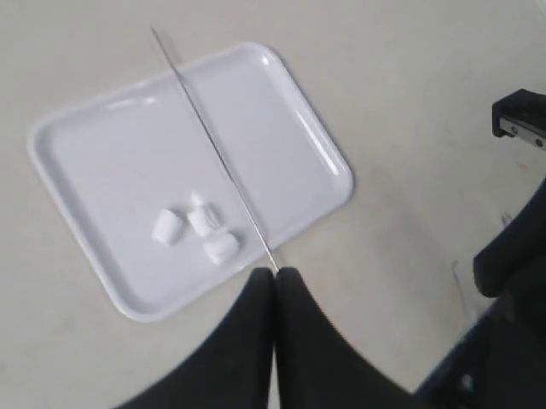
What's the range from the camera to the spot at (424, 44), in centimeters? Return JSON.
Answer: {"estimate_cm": 55.6}
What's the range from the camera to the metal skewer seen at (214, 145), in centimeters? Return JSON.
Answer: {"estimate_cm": 41.7}
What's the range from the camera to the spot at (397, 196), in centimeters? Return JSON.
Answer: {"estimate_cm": 46.4}
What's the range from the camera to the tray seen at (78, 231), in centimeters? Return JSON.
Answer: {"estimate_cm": 35.2}
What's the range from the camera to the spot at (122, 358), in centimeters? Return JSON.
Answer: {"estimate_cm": 33.7}
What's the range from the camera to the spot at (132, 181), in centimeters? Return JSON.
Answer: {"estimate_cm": 38.1}
